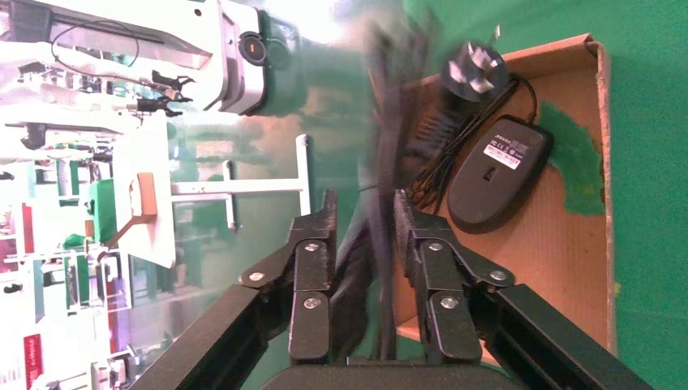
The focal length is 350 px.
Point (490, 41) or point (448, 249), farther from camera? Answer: Point (490, 41).
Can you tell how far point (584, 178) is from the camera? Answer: 28.4 centimetres.
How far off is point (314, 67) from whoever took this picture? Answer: 53.3 centimetres.
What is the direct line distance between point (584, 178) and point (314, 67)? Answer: 39.2 centimetres.
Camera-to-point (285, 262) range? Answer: 11.1 centimetres.
